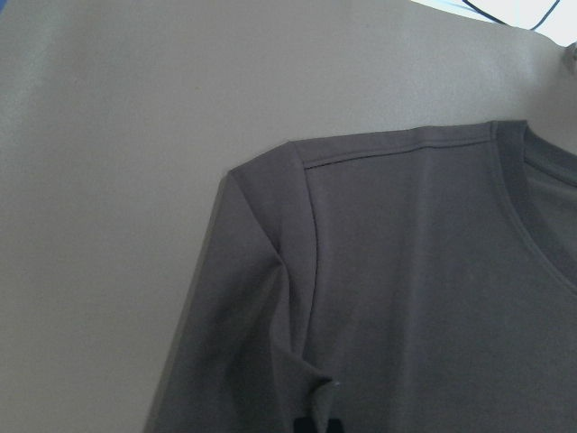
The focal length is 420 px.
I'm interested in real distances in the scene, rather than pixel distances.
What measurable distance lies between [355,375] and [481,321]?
7.8 centimetres

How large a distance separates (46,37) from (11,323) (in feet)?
0.52

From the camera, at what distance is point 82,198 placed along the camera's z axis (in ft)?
0.69

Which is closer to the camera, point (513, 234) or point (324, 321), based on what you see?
point (324, 321)

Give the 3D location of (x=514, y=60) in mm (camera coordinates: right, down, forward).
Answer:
(158, -111, 294)

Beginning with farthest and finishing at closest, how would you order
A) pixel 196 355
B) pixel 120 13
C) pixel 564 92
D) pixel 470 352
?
1. pixel 564 92
2. pixel 120 13
3. pixel 470 352
4. pixel 196 355

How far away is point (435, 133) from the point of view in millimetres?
263

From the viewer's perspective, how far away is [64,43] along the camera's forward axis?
0.778 ft

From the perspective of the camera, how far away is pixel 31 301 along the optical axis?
0.19 meters

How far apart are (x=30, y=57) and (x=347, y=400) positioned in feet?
0.81

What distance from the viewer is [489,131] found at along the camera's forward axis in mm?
270

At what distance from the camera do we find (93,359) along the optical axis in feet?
0.62

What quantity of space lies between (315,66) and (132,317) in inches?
7.14

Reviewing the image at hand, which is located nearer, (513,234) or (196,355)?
(196,355)

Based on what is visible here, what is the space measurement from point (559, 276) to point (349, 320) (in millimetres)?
133

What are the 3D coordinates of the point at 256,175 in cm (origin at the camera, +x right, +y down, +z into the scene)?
(-1.8, -2.4, 23.2)

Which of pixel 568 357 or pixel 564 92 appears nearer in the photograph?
pixel 568 357

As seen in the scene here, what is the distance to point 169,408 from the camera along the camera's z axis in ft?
0.61

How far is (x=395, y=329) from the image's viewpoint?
0.22m

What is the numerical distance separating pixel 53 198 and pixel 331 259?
0.474 feet

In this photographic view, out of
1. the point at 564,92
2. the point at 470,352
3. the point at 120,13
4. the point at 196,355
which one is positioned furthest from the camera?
the point at 564,92

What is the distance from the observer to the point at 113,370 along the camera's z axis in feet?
0.62

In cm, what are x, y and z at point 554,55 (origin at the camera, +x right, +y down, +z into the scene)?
(19.1, -11.8, 30.1)
